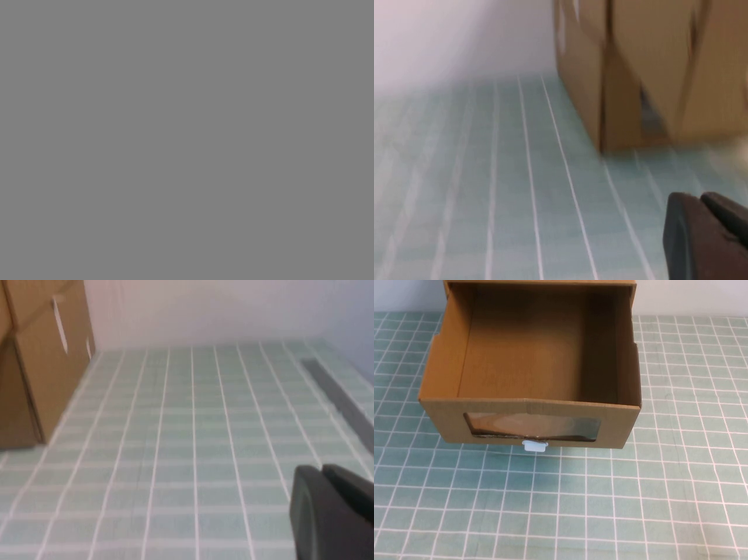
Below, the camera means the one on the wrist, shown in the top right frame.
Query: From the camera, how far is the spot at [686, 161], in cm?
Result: 44.8
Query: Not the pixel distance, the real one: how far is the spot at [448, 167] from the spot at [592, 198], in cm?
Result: 19.0
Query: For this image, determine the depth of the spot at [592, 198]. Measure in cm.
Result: 39.4
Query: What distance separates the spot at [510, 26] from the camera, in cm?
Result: 69.2
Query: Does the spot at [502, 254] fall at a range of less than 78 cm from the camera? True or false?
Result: True
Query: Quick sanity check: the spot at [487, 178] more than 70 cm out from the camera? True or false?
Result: False
